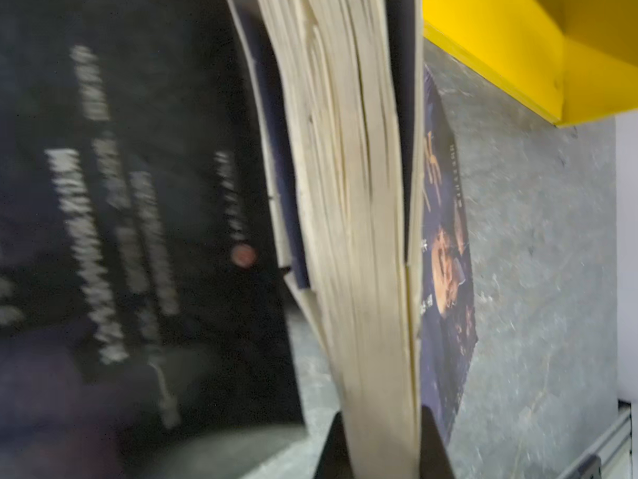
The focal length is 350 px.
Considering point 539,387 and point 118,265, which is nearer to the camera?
point 118,265

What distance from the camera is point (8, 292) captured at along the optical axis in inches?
3.23

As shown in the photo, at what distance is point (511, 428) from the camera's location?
323mm

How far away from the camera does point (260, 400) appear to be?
11.4 centimetres

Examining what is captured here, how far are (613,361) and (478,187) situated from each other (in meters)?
0.488

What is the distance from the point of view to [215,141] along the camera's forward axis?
10.3 centimetres

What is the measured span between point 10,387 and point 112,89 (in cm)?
6.3

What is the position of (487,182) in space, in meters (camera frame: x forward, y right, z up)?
(0.304, 0.155, 0.048)

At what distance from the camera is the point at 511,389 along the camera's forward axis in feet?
1.064

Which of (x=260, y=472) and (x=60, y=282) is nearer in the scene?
(x=60, y=282)

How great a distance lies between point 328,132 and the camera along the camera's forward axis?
0.226ft

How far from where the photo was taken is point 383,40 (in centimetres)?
6.4

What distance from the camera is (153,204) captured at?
0.096 metres

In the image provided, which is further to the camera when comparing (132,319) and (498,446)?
(498,446)

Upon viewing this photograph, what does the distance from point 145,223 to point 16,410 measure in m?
0.043

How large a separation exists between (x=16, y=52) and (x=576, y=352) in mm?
562

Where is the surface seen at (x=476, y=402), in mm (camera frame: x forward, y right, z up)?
(288, 135, -129)
